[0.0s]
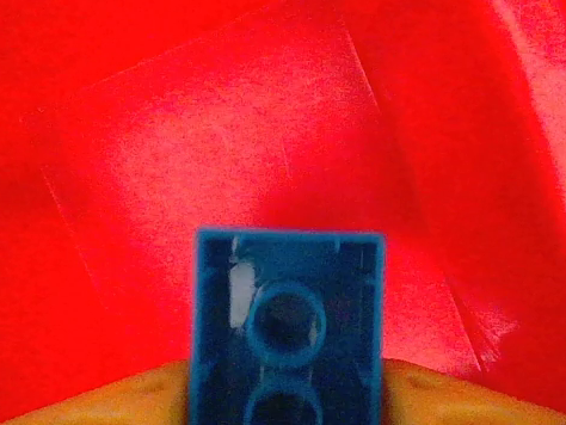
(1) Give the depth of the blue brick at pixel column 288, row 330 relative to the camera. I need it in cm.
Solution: 8.6
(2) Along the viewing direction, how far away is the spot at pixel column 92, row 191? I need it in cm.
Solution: 13.7
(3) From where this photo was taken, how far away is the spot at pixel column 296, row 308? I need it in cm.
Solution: 8.5
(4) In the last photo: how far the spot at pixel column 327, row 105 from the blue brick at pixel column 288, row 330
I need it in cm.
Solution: 6.9
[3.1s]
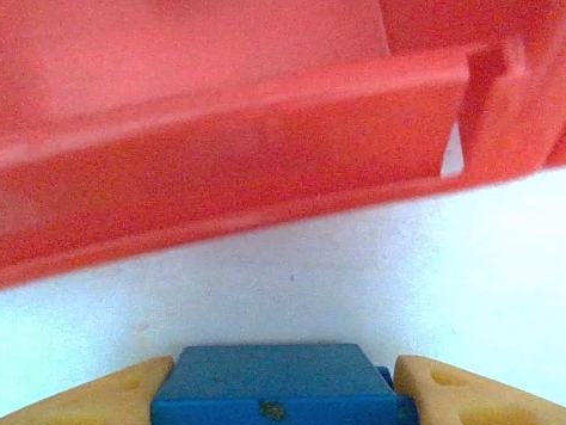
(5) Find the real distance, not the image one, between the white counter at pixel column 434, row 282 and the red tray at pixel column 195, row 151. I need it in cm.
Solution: 7.0
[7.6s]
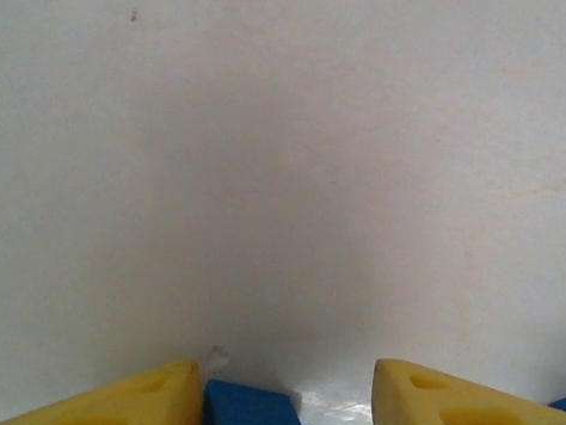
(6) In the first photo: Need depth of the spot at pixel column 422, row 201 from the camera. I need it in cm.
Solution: 13.1
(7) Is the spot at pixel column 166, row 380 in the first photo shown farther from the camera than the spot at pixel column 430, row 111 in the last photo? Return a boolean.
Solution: false
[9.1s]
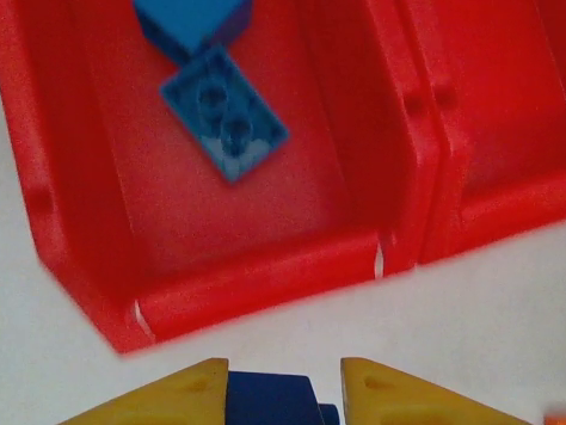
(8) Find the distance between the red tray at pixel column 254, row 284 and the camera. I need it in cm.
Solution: 17.3
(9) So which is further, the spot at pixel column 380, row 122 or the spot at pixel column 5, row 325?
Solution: spot at pixel column 5, row 325
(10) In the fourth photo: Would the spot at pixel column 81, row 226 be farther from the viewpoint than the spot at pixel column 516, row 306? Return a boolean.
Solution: false
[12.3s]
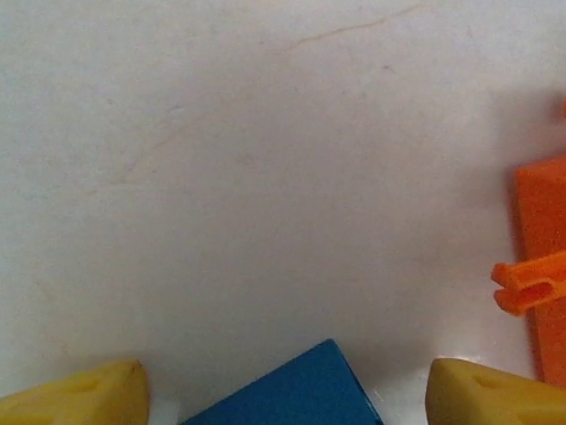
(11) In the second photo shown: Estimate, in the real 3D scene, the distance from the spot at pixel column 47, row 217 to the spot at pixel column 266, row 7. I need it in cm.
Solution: 6.5
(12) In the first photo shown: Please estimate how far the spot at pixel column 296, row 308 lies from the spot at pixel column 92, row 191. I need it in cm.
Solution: 8.1
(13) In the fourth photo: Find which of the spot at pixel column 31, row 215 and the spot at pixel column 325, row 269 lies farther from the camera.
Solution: spot at pixel column 325, row 269
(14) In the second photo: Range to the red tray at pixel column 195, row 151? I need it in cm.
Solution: 6.5
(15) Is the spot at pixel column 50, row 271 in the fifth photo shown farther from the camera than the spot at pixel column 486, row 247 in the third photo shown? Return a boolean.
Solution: false
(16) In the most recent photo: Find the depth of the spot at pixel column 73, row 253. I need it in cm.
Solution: 8.8
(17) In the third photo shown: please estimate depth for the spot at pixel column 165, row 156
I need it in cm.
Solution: 9.5
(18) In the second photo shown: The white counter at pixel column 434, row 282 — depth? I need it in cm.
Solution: 11.0
